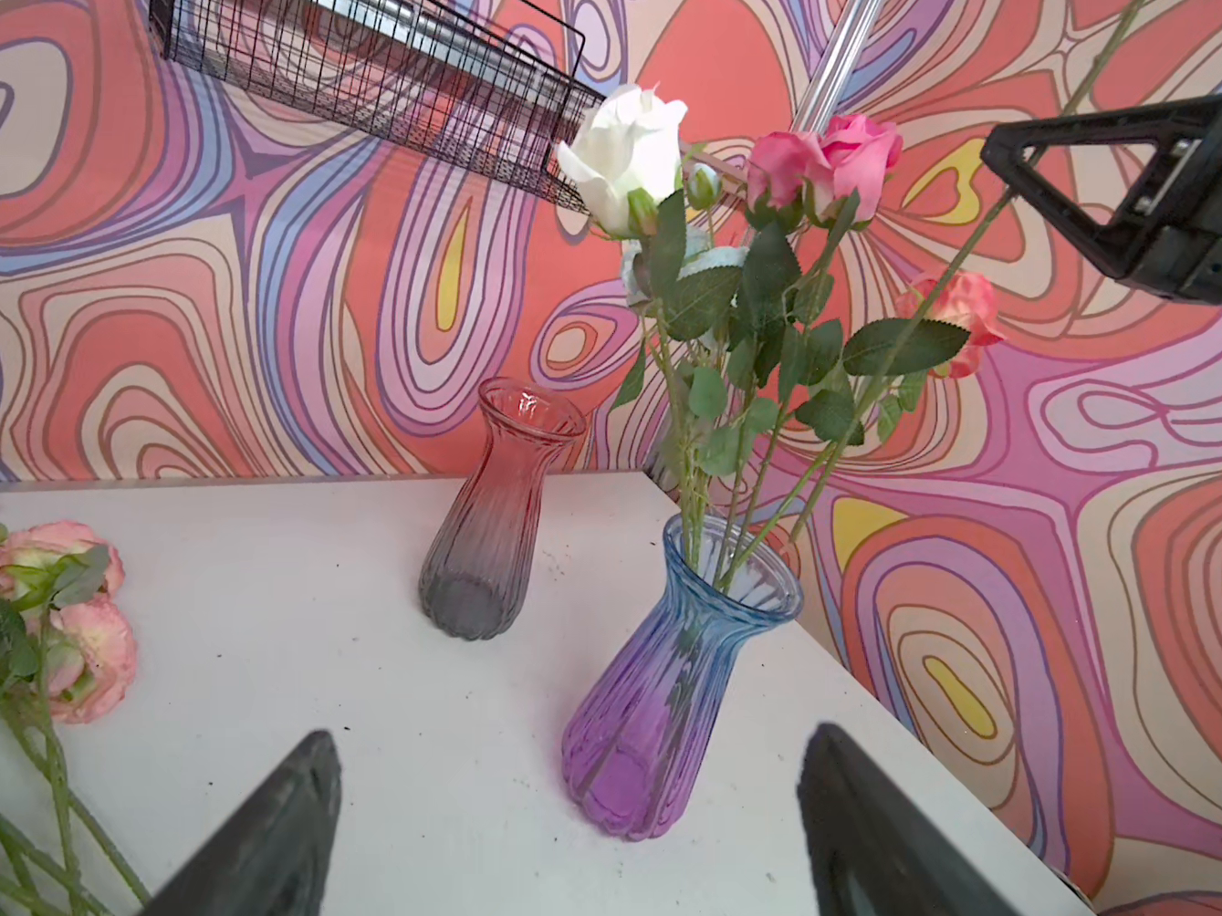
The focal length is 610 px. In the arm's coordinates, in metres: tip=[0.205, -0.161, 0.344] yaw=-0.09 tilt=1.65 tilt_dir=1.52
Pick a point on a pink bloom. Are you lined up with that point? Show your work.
Pink bloom: at (88, 681)
Spot straight below the gripper: below the image
Gap right in the image ≈ -0.204 m
Gap up in the image ≈ 0.237 m
Image right, in the arm's axes = (cos(yaw), sin(yaw)) = (cos(-0.09), sin(-0.09)) = (0.996, -0.090)
Image up, in the arm's axes = (-sin(yaw), cos(yaw)) = (0.090, 0.996)
Move = gap right * image right + gap up * image up = -0.204 * (0.996, -0.090) + 0.237 * (0.090, 0.996) = (-0.182, 0.254) m
Target = tip + move = (0.205, -0.161) + (-0.182, 0.254) = (0.023, 0.093) m
Distance to move = sqrt((-0.182)^2 + 0.254^2) = 0.312 m
Lined up (within 0.02 m)? 0.312 >= 0.02, so no
